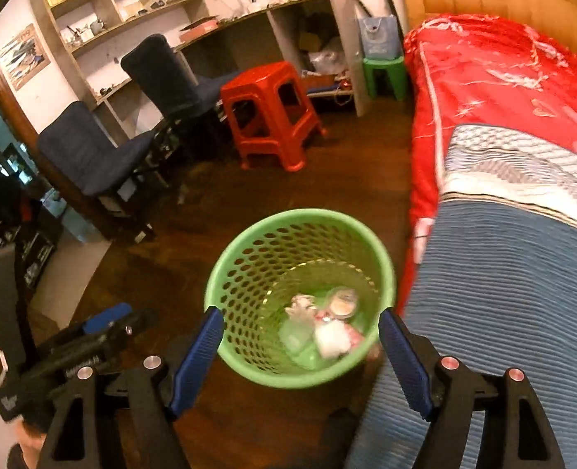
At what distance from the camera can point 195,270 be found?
3.256 ft

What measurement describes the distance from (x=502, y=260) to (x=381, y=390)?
15.4 cm

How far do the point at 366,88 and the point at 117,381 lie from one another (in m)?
1.691

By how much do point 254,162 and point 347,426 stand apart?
1243mm

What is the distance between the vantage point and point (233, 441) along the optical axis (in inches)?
21.64

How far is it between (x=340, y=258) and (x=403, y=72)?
54.28 inches

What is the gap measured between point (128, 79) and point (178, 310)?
4.507ft

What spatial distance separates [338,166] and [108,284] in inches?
54.14

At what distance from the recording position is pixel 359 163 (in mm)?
1075

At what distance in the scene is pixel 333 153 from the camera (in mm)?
1174

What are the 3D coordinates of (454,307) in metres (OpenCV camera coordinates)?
(0.135, 0.059, 0.169)

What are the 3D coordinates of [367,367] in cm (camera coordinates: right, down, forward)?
(20.6, 35.2, 58.2)

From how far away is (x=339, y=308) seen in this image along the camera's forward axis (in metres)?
0.507

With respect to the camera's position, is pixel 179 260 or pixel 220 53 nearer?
pixel 179 260

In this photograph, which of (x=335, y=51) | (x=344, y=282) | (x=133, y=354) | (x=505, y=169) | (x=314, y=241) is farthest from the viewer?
(x=335, y=51)

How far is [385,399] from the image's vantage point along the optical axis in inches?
6.12

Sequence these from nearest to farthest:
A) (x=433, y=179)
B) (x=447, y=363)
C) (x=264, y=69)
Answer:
(x=447, y=363) < (x=433, y=179) < (x=264, y=69)

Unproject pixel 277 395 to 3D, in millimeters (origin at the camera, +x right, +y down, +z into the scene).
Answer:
(-35, 449, 609)

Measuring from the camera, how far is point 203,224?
114.5cm

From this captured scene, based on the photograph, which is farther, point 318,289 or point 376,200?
point 376,200

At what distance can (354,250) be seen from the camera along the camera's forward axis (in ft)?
1.316

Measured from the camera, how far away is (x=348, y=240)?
0.394 meters

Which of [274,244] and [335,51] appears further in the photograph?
[335,51]
